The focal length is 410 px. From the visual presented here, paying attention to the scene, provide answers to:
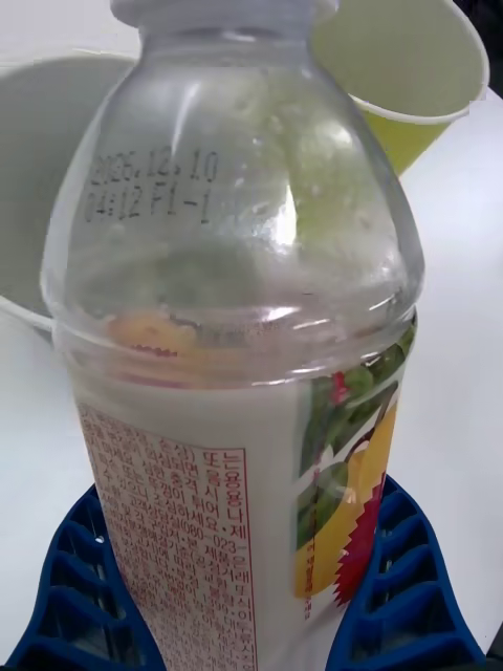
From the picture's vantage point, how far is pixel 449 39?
412 millimetres

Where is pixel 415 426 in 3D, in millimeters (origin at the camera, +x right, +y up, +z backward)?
(194, -104, -482)

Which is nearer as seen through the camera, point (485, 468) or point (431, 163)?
point (485, 468)

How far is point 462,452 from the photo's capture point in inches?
19.11

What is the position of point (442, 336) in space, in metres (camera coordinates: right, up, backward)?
(0.250, 0.002, -0.533)

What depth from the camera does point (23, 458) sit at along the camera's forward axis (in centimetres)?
37.2

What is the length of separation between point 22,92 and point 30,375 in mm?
244

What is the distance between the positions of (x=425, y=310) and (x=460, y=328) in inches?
2.06

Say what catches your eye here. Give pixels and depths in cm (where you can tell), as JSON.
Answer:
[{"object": "gray bin", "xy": [42, 178], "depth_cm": 30.9}, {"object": "bottle", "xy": [236, 345]}, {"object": "green bin", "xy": [409, 73], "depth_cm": 44.9}]

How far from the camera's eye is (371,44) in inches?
17.71

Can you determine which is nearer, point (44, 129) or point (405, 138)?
point (44, 129)

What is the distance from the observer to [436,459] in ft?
1.557

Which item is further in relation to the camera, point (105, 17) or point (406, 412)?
point (105, 17)

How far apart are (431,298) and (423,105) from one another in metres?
0.232

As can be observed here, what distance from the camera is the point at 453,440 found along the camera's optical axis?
487 mm

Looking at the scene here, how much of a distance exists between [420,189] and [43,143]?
1.708 ft

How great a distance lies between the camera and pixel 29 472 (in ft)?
1.212

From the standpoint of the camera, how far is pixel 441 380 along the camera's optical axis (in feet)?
1.676
